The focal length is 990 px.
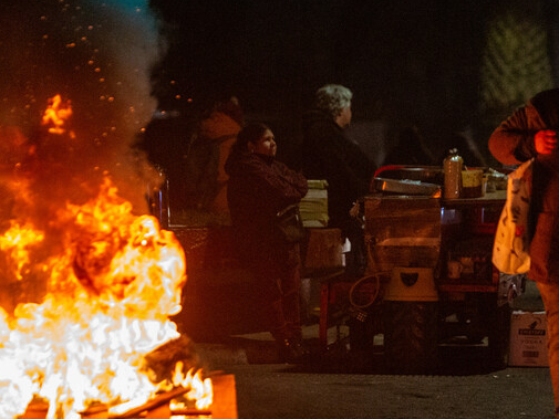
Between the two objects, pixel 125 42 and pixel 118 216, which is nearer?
pixel 118 216

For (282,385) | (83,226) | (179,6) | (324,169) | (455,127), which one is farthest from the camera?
(455,127)

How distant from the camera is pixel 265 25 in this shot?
703 inches

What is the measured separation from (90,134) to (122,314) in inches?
114

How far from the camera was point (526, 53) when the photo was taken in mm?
19178

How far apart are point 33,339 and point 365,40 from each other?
14987 mm

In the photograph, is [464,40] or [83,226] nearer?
[83,226]

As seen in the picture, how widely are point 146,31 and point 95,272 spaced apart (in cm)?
372

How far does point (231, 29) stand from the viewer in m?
16.6

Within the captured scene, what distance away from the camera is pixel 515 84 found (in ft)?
63.5

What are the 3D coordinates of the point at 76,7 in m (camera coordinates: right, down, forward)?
(-1.61, -1.61, 8.03)

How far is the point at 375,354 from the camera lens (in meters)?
8.35

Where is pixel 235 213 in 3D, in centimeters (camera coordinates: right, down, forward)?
(-37, 4, 834)

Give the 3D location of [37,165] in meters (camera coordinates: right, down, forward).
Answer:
(-1.67, -0.30, 6.93)

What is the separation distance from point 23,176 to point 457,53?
1515cm

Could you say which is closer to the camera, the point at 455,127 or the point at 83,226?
the point at 83,226

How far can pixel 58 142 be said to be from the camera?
281 inches

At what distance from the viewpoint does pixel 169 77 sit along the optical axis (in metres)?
14.8

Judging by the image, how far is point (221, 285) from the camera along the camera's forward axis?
945cm

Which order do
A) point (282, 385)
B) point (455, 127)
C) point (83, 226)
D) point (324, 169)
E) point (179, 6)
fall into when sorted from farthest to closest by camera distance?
point (455, 127)
point (179, 6)
point (324, 169)
point (282, 385)
point (83, 226)

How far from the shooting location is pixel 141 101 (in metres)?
8.29

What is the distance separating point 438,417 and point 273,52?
12.4 meters

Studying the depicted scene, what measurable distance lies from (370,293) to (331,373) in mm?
702
